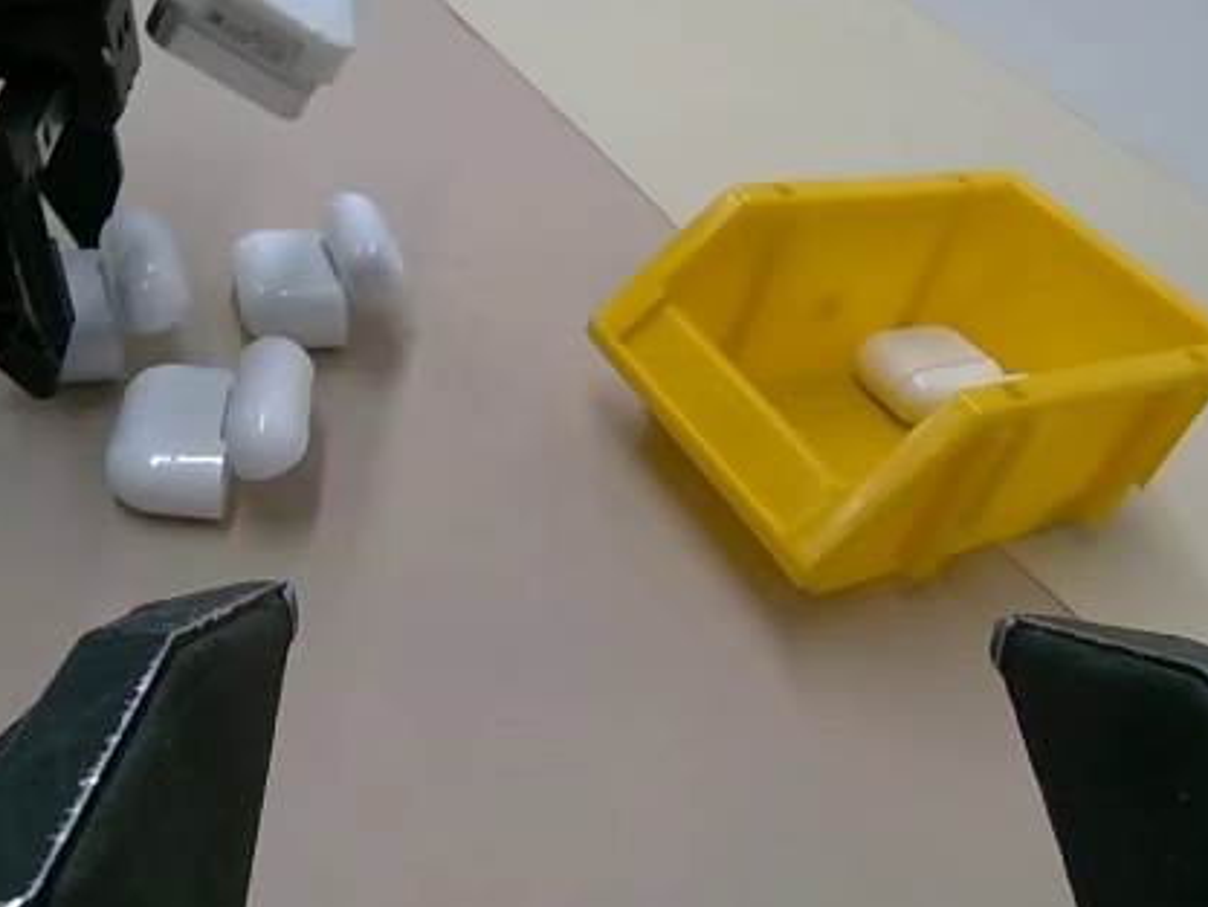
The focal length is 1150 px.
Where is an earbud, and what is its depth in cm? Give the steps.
Location: (302, 279)
Endpoints: (242, 313), (396, 246)
Span in pixels = sqrt((396 - 242)^2 + (313 - 246)^2) = 168 px
Actual span ≈ 5.1 cm
Depth = focal length * actual span / span in pixels = 1150 * 5.1 / 168 = 34.9 cm
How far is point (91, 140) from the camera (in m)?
0.302
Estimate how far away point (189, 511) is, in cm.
28.5
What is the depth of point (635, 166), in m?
0.501
